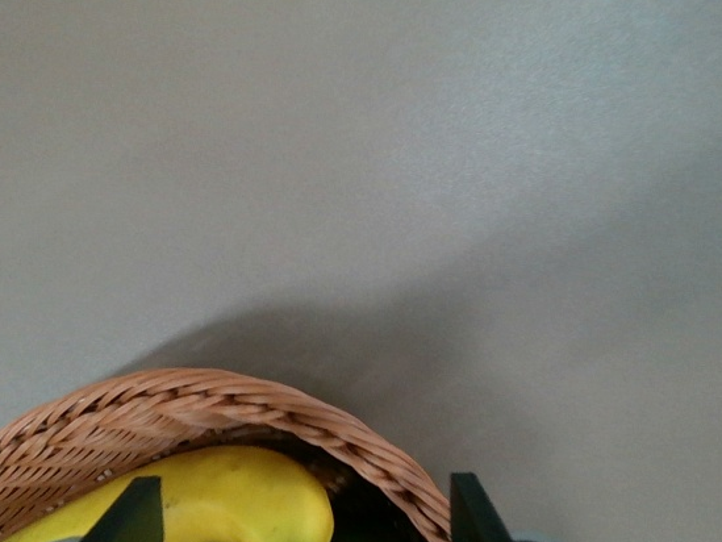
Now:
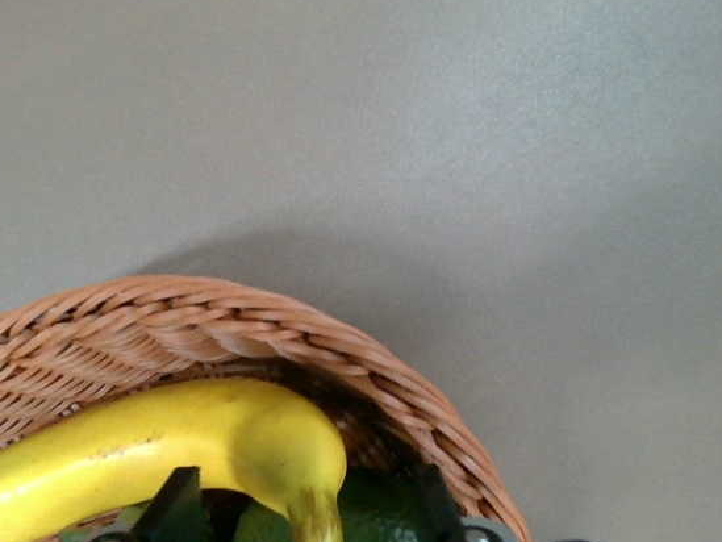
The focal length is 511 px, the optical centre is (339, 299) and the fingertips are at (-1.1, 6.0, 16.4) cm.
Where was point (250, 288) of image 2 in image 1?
[242, 376]
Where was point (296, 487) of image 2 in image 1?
out of view
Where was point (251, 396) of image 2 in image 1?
[251, 464]
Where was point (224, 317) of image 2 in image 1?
[221, 402]
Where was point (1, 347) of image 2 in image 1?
[41, 435]
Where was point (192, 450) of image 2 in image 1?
[203, 514]
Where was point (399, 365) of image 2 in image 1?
[374, 438]
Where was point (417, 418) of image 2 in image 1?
[392, 482]
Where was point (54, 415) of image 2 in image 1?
[91, 480]
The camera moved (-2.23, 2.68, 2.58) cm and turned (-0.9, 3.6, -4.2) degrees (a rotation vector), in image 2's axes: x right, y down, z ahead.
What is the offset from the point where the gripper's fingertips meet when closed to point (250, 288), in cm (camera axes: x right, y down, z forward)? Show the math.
Match in image 1: (242, 376)
Lens distortion: small
Corrected for the turn = (242, 376) rotated by (0.9, -3.6, 4.2) degrees = (203, 360)
Parallax in y = 360 - 288 = 72 px
Pixels from centre = 360 - 299 = 61 px
Depth = (focal length · move down - pixels from centre · move ahead) / parallax = (511 · 2.68 - 61 · 2.58) / 72 = (1369.48 - 157.38) / 72 = 1212.1 / 72 = 16.8 cm
Right of the camera = (x - centre x) · depth / focal length = (250 - 339) · 16.8 / 511 = -2.9 cm
Down from the camera = (y - centre y) · depth / focal length = (288 - 299) · 16.8 / 511 = -0.4 cm
Offset = (right, down, depth) - fingertips = (-2.9, -0.4, 16.8) - (-1.1, 6.0, 16.4) = (-1.8, -6.4, 0.4) cm
Between the fingers? no
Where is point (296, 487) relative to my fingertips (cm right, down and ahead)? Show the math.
Match in image 1: out of view, so can't triangulate
Estimated depth ≈ 15.2 cm
Right of the camera = (x - centre x) · depth / focal length = (296 - 339) · 15.2 / 511 = -1.3 cm
Down from the camera = (y - centre y) · depth / focal length = (487 - 299) · 15.2 / 511 = 5.6 cm
Offset = (right, down, depth) - fingertips = (-1.3, 5.6, 15.2) - (-1.1, 6.0, 16.4) = (-0.2, -0.4, -1.2) cm
Between the fingers? yes
